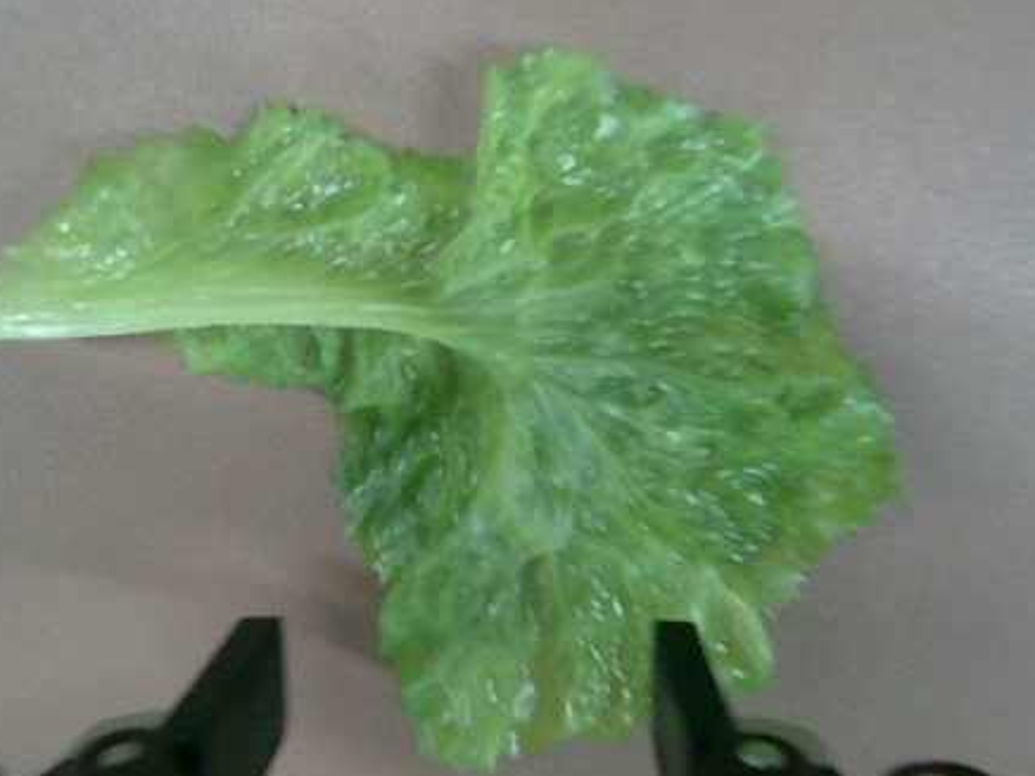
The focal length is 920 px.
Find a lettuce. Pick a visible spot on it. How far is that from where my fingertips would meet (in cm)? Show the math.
Where the fingertips would meet: pixel (465, 695), depth ≈ 16.4 cm
Lettuce: pixel (613, 425), depth ≈ 17.1 cm
Ahead = object depth - fingertip depth = 17.1 - 16.4 = 0.7 cm
Right of the fingertips ≈ 2.7 cm
Down from the fingertips ≈ -4.8 cm
Straight-line distance = sqrt(ahead^2 + right^2 + down^2) = sqrt(0.7^2 + 2.7^2 + (-4.8)^2) = 5.6 cm
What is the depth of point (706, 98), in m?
0.18
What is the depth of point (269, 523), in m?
0.19
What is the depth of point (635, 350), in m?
0.17
